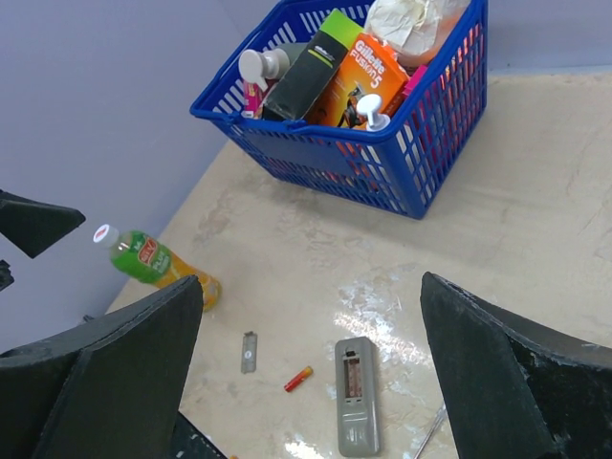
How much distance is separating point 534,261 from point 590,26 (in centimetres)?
34.9

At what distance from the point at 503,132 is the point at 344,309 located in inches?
13.74

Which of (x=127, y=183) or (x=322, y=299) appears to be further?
(x=127, y=183)

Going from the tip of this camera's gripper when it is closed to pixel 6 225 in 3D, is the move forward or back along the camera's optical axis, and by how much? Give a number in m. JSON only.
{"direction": "forward", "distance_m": 0.178}

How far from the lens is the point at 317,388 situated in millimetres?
481

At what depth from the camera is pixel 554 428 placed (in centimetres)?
6.7

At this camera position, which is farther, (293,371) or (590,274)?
(293,371)

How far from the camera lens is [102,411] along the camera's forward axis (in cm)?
7.9

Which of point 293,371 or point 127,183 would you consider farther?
point 127,183

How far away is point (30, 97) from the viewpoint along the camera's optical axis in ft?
2.061

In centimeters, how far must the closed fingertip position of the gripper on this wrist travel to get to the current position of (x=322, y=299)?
40.5

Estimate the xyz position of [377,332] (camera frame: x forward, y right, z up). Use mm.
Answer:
(483, 82, -125)

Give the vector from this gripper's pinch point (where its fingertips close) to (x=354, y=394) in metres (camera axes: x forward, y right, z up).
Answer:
(0.287, 0.049, -0.167)

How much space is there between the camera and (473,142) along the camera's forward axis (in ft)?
1.853

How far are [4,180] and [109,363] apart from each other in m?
0.739

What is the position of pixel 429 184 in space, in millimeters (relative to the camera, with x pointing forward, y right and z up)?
(510, 158, 70)

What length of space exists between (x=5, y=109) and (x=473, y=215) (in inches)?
29.54

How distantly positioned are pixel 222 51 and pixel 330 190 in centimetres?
48.7

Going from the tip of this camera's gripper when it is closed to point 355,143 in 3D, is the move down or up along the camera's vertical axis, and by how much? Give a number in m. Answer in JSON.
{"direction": "up", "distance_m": 0.115}

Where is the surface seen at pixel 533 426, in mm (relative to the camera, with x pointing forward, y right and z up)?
(73, 43, -37)

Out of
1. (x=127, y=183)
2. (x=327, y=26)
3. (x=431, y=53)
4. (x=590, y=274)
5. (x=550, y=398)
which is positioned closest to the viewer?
(x=550, y=398)

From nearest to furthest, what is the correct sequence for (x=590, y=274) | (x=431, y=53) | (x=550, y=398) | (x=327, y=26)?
(x=550, y=398), (x=590, y=274), (x=431, y=53), (x=327, y=26)

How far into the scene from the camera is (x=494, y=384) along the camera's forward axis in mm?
88

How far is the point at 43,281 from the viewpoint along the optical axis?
2.332 feet

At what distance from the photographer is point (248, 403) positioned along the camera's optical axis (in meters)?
0.517

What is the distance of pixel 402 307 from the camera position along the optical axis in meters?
0.485
